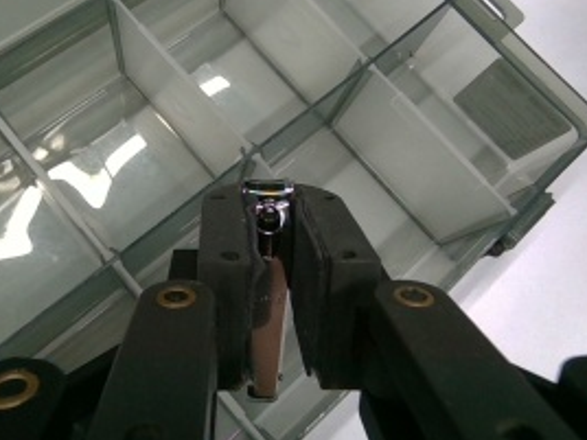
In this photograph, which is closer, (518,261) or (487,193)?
(487,193)

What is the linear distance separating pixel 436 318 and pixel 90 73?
15.1 centimetres

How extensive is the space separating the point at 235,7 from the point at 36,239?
0.371 ft

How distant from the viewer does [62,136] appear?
0.161m

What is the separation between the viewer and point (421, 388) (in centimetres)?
5.8

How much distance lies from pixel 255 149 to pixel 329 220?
0.167ft

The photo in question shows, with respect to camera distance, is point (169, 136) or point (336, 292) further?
point (169, 136)

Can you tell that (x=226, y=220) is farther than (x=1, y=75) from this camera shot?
No

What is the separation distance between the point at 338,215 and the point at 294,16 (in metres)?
0.096

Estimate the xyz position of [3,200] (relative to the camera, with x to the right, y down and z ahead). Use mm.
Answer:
(-99, -7, 152)

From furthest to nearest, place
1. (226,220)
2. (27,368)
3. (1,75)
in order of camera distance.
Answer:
1. (1,75)
2. (226,220)
3. (27,368)

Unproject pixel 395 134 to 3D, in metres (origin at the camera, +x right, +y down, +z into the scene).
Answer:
(0.033, -0.028, 0.162)

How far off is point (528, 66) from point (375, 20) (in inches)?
2.64

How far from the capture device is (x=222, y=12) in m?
0.190

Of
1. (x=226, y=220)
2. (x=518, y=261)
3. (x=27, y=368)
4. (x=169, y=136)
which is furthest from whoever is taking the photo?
(x=518, y=261)

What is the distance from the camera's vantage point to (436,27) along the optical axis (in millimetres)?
184

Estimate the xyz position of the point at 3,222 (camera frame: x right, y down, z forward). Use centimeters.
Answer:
(-9.8, 0.1, 15.0)

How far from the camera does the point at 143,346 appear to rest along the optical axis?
0.190ft

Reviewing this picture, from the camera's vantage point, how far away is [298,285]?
0.092 m

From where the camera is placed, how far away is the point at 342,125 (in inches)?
7.14

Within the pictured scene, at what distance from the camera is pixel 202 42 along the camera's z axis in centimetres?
18.5

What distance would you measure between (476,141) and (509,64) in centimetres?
3.5

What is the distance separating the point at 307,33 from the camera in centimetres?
16.2
